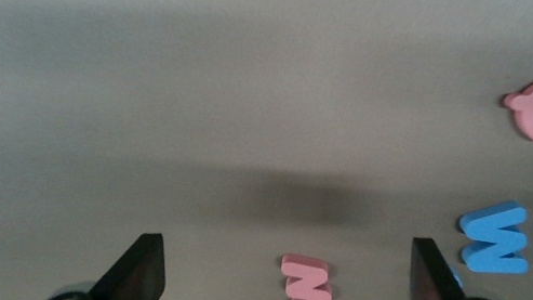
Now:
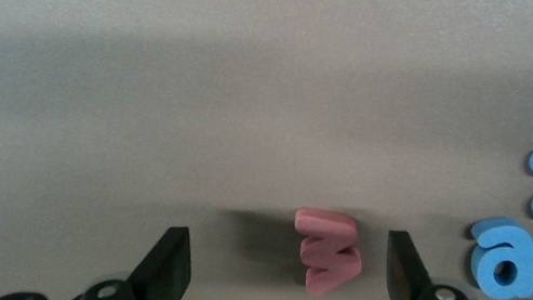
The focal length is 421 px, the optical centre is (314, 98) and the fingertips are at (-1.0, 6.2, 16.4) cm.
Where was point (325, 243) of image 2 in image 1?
[304, 281]
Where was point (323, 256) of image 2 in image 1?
[303, 290]
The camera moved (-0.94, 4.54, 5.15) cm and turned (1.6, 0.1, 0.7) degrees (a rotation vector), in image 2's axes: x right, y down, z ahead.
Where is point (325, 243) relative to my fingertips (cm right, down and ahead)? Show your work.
In image 1: (304, 281)
Lens distortion: small
With the camera's turn undone = (304, 281) rotated by (-1.6, -0.1, -0.7) degrees = (305, 295)
Disparity in y = 295 - 243 = 52 px
Pixels from centre = 295 - 98 = 197 px
Depth = (focal length × move down - pixels from centre × move ahead) / disparity = (421 × 4.54 - 197 × 5.15) / 52 = (1911.34 - 1014.55) / 52 = 896.79 / 52 = 17.2 cm
Right of the camera = (x - centre x) × depth / focal length = (325 - 314) × 17.2 / 421 = 0.4 cm
Down from the camera = (y - centre y) × depth / focal length = (243 - 98) × 17.2 / 421 = 5.9 cm
Offset = (right, down, depth) - fingertips = (0.4, 5.9, 17.2) - (-1.0, 6.2, 16.4) = (1.4, -0.3, 0.8) cm
Between the fingers? maybe
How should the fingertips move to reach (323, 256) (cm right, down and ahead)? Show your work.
In image 1: (303, 290)
Lens distortion: small
With the camera's turn undone = (303, 290) rotated by (-1.6, -0.1, -0.7) degrees = (305, 305)
Disparity in y = 305 - 256 = 49 px
Pixels from centre = 305 - 98 = 207 px
Depth = (focal length × move down - pixels from centre × move ahead) / disparity = (421 × 4.54 - 207 × 5.15) / 49 = (1911.34 - 1066.05) / 49 = 845.29 / 49 = 17.3 cm
Right of the camera = (x - centre x) × depth / focal length = (323 - 314) × 17.3 / 421 = 0.4 cm
Down from the camera = (y - centre y) × depth / focal length = (256 - 98) × 17.3 / 421 = 6.5 cm
Offset = (right, down, depth) - fingertips = (0.4, 6.5, 17.3) - (-1.0, 6.2, 16.4) = (1.4, 0.3, 0.9) cm
Between the fingers? maybe
